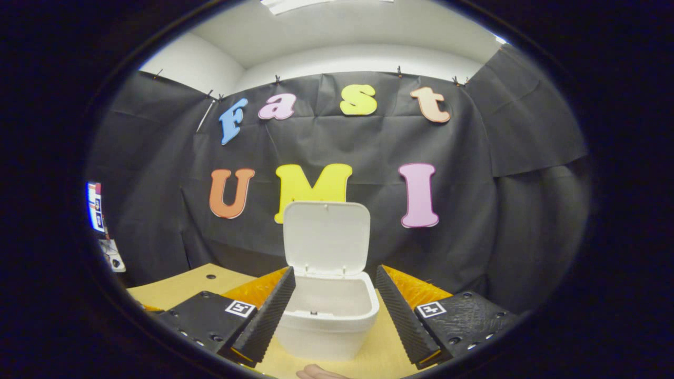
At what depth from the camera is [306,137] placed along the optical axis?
0.761 metres

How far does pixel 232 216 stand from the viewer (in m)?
0.742

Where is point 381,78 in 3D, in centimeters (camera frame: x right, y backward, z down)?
(25.0, -72.7, -77.5)

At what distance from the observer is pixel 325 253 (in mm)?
365

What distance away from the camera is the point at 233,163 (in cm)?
78.4

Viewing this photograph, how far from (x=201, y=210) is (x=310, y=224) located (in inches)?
33.29

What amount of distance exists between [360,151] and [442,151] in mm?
382

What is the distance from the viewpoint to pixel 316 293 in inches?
14.06

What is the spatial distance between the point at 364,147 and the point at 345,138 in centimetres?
10.2

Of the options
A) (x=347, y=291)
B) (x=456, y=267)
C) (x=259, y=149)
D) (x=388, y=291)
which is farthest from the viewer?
(x=259, y=149)

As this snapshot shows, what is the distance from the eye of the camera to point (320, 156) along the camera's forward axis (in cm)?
73.9

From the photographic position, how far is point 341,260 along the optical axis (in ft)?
1.181

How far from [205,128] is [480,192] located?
170.9 cm

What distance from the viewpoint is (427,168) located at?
640 millimetres

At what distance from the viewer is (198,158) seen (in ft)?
2.522

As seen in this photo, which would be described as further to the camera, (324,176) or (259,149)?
(259,149)

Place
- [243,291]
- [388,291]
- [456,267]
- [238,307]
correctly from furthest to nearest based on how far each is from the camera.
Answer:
[456,267] > [388,291] > [243,291] > [238,307]

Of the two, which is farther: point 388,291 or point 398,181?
point 398,181

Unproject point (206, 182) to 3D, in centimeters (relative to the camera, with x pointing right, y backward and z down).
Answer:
(-79.1, -76.7, -9.0)

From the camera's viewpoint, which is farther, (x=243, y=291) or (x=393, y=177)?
(x=393, y=177)

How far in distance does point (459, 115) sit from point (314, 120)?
772 millimetres

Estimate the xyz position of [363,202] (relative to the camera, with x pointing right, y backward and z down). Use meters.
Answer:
(0.101, -0.694, 0.032)

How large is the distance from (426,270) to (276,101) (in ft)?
4.345
